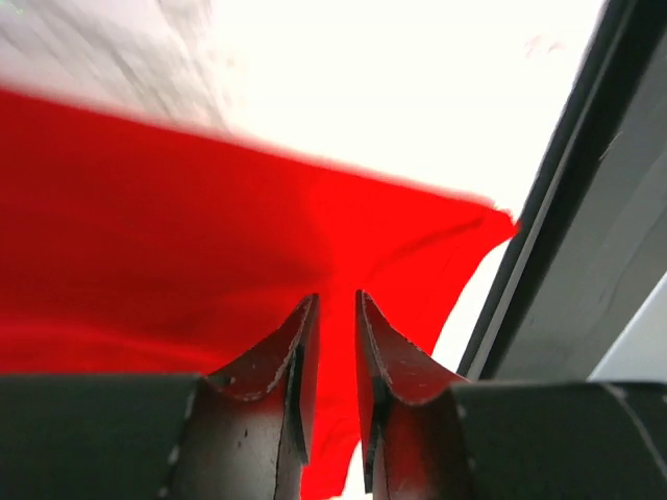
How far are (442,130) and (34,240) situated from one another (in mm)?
134

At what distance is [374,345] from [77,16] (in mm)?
100

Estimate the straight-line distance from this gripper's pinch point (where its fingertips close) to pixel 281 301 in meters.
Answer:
0.027

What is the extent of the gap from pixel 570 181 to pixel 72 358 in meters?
0.222

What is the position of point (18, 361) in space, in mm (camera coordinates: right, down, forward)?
(-110, 38, 138)

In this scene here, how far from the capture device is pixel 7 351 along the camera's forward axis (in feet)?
0.438

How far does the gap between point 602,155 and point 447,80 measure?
10.0 cm

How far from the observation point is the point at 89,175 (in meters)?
0.111

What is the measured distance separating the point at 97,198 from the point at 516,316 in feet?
0.745

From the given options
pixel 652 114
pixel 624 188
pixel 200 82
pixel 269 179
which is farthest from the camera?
pixel 624 188

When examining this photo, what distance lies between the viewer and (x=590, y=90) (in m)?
0.163

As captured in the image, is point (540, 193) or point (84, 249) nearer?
point (84, 249)

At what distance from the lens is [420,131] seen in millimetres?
143

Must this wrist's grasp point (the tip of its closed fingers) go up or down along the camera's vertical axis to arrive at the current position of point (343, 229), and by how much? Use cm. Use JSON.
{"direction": "up", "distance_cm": 2.7}

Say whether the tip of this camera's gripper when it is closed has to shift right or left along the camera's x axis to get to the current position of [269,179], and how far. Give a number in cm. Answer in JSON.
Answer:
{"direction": "left", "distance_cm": 2.1}

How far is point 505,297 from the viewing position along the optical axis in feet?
0.763

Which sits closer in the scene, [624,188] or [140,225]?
[140,225]

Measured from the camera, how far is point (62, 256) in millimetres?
121

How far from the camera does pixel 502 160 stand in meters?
0.166

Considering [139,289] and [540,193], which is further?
[540,193]

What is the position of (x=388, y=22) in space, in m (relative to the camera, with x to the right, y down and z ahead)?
(0.014, -0.066, 0.116)

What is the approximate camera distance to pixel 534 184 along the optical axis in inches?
7.20

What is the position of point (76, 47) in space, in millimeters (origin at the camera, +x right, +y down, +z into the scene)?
(-61, -47, 94)

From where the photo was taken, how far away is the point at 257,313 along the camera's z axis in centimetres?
16.3

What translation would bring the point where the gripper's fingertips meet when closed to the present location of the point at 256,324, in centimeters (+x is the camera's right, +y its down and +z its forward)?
(-3.2, 1.1, 1.6)

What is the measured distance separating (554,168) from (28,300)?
20.7 centimetres

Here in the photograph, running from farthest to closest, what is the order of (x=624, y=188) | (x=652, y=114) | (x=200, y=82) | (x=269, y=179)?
(x=624, y=188), (x=652, y=114), (x=269, y=179), (x=200, y=82)
